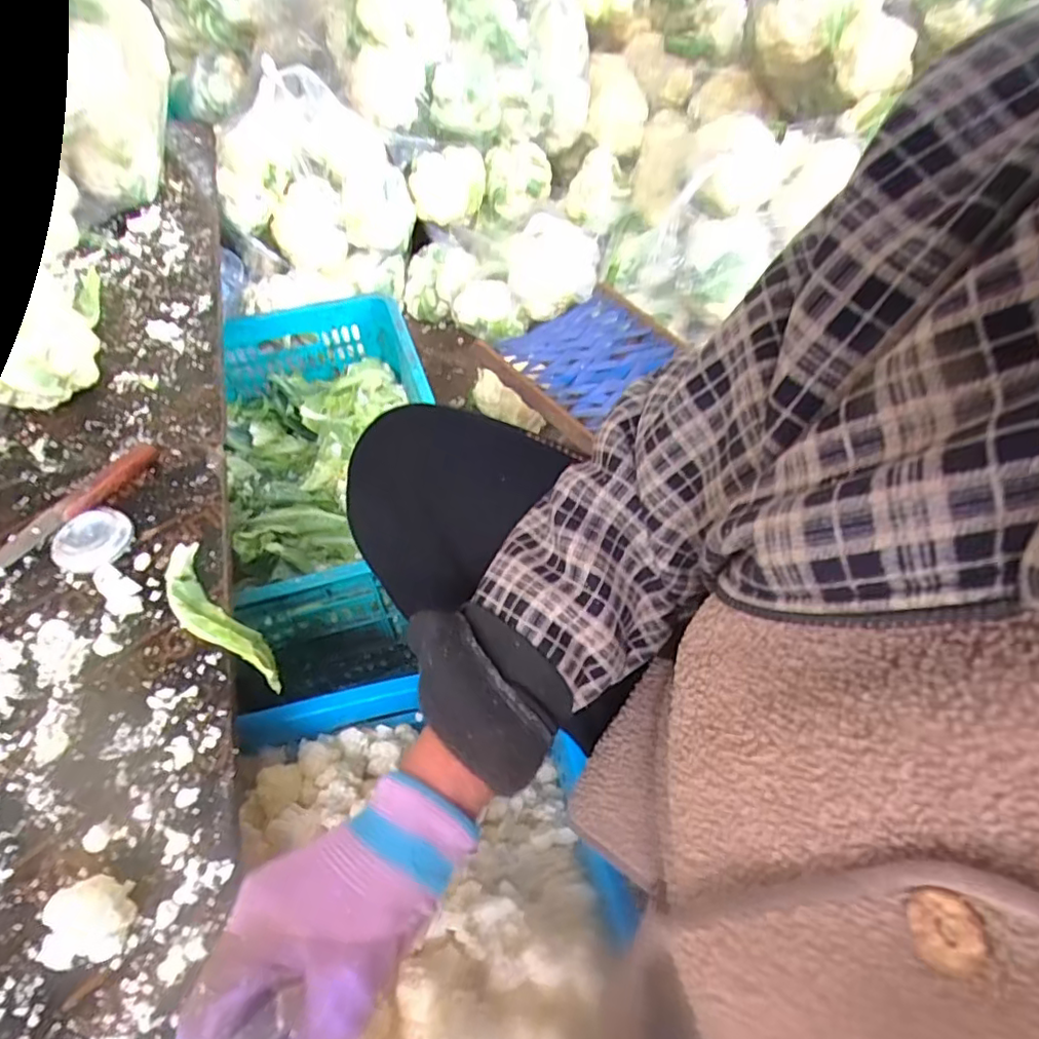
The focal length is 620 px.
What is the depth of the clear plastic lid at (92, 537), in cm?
55.3
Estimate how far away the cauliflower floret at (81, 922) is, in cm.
36.6
